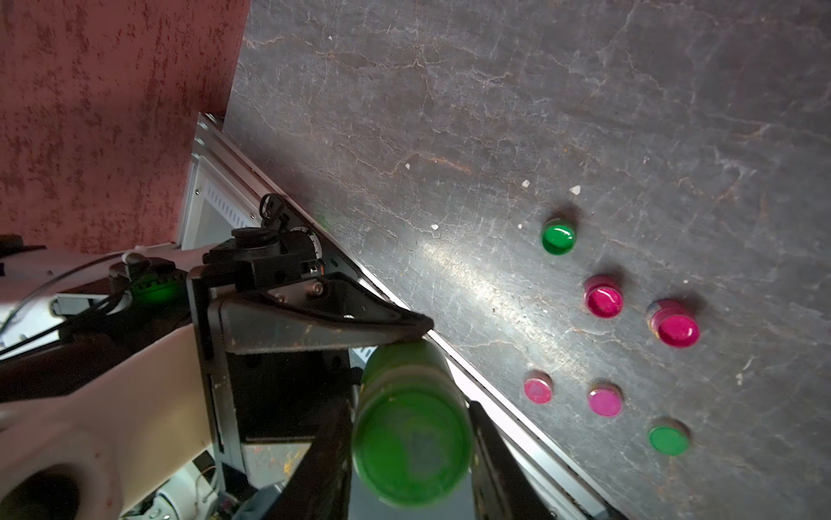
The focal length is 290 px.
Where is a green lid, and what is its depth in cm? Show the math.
Location: (411, 437)
Endpoints: (353, 434), (470, 458)
Size in the image = sqrt((470 - 353)^2 + (458 - 434)^2) = 119 px
Physical size: about 3.2 cm
Depth = focal length * physical size / size in the image = 290 * 3.2 / 119 = 7.8 cm
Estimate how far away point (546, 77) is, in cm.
28.8
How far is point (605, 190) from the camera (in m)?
0.286
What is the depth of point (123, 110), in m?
0.435
